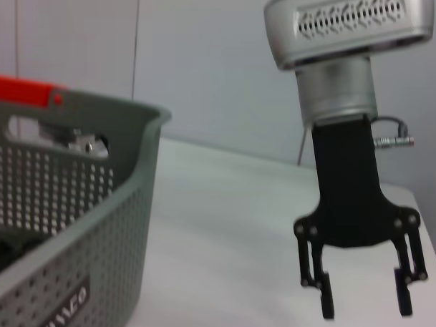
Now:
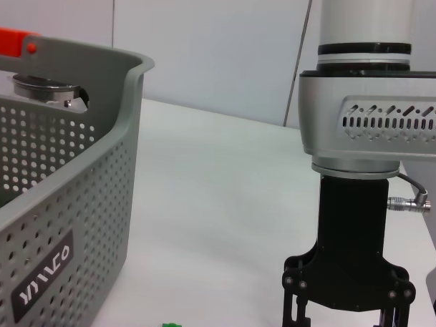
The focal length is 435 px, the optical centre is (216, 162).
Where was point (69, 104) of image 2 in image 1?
[90, 148]
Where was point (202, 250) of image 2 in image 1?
[213, 291]
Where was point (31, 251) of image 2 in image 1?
[50, 295]
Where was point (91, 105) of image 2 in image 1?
[111, 152]
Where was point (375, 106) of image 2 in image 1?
moved
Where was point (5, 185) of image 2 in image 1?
[26, 224]
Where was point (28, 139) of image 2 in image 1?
[50, 182]
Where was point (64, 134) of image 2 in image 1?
[84, 177]
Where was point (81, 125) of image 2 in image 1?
[101, 169]
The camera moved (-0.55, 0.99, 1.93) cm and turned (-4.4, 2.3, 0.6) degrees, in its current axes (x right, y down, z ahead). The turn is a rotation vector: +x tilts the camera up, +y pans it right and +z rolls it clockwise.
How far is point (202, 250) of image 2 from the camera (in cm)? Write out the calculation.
Same point in image 1: (213, 291)
Lens distortion: small
Corrected for the turn = (213, 291) rotated by (4.4, -2.3, -0.6) degrees = (197, 256)
Disparity in y = 256 - 250 = 6 px, too small to triangulate
Depth by eye ≈ 45.0 cm
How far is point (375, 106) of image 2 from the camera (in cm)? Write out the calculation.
Same point in image 1: it moved, so can't triangulate
Depth by eye ≈ 23.6 cm
